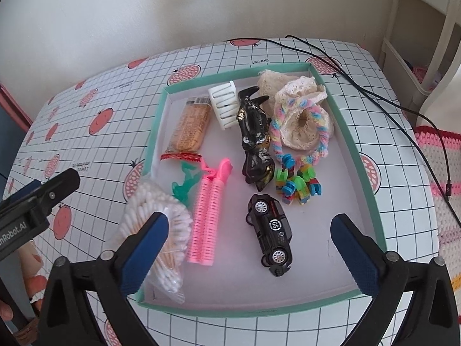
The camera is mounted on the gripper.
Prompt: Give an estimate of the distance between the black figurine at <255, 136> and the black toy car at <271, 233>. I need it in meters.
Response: Straight line: 0.093 m.

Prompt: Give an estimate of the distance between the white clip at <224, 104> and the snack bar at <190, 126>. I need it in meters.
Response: Straight line: 0.050 m.

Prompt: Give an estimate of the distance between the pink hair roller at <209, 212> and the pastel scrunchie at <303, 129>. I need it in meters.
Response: Straight line: 0.135 m.

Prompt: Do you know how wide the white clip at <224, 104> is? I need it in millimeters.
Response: Best guess: 31 mm.

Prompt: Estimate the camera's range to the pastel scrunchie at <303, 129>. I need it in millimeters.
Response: It's 216 mm away.

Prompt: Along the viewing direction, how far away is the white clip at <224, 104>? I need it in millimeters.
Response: 213 mm, roughly.

